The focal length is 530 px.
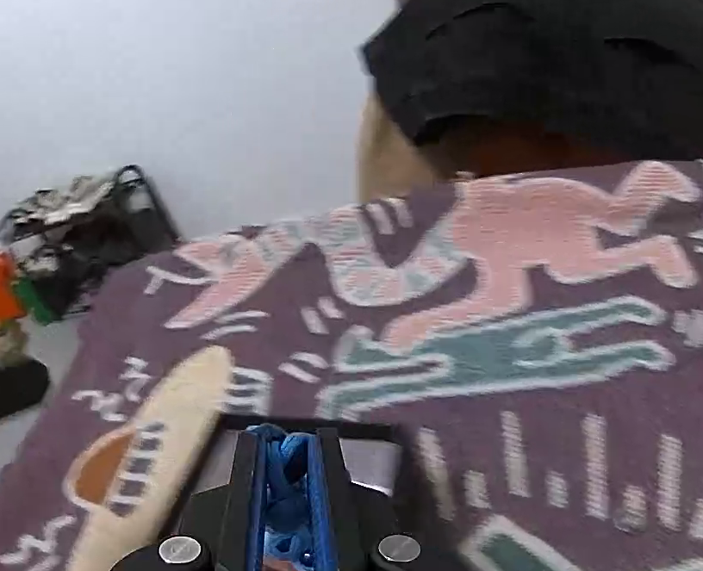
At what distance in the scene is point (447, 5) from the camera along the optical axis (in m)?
0.58

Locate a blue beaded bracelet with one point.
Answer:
(285, 469)

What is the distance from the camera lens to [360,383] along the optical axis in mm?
340

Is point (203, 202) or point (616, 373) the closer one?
point (616, 373)

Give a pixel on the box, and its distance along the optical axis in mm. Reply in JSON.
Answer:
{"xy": [374, 452], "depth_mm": 243}

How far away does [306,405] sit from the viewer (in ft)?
1.11

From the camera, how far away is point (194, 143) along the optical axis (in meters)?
1.75

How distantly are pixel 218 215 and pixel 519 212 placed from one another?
1666 mm

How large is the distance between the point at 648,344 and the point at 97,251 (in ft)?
6.22

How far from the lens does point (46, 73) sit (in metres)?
1.57

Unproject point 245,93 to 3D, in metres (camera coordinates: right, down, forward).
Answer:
(-0.334, -0.633, 1.637)

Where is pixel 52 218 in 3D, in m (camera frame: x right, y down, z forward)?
(-1.063, -0.255, 1.679)

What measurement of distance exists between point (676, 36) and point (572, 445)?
1.603 feet

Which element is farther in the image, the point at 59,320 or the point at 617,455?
the point at 59,320

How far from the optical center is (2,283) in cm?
206.2

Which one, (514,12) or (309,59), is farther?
(309,59)

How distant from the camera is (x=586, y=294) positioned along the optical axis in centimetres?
34.7

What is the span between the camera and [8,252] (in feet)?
6.13

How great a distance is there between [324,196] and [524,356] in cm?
160.8
